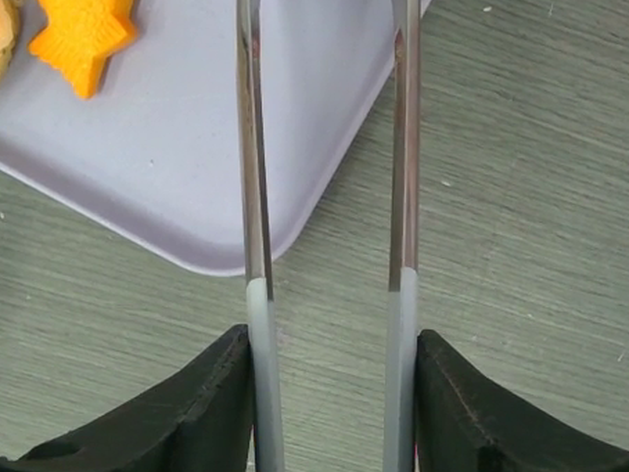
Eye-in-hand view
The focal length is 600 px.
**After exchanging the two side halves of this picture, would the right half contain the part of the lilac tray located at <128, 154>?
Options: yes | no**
yes

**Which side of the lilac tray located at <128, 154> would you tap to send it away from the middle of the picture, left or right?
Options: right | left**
right

